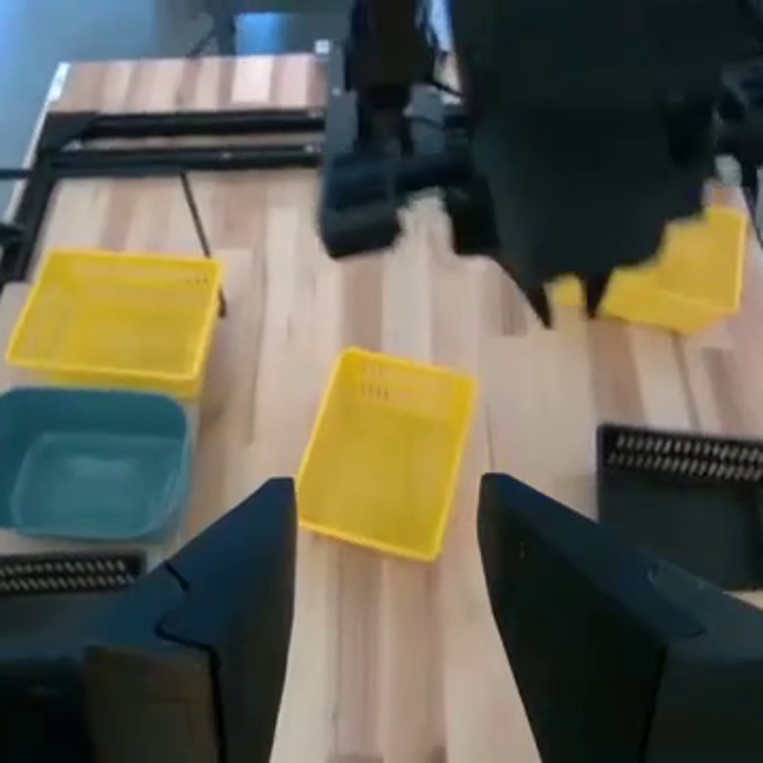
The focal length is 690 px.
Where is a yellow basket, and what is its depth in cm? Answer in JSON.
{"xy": [393, 422], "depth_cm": 59.3}
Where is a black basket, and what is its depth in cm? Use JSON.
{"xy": [708, 499], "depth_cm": 54.5}
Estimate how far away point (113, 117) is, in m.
0.782
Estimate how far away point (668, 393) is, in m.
0.595
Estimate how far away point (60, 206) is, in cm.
74.5
